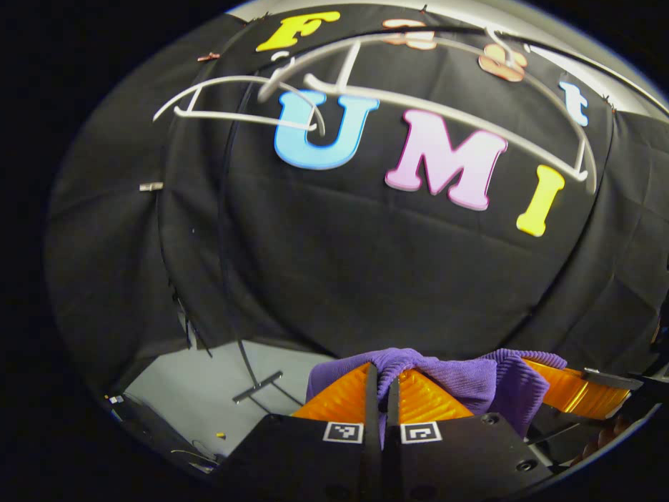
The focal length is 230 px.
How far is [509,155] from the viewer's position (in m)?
0.451

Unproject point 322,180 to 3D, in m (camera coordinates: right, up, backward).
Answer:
(-0.041, 0.232, -0.641)

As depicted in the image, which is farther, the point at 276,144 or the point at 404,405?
the point at 276,144

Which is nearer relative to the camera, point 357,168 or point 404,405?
point 404,405

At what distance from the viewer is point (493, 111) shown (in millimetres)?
427

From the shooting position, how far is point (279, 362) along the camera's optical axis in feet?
3.125

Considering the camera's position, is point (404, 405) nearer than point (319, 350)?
Yes

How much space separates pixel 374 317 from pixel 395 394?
716 mm

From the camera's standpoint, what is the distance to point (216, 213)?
0.771 m

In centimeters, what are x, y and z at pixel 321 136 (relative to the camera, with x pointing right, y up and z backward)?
(-5.5, 36.8, -58.3)

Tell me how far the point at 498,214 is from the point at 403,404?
66.2 centimetres

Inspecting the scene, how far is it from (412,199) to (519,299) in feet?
1.708

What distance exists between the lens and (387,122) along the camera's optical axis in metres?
0.521

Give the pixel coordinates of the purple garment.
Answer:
(458,378)

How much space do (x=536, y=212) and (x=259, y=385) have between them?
4.202 feet

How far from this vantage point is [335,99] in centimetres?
51.6

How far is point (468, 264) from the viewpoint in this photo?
582mm

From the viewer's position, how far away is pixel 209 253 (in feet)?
2.826
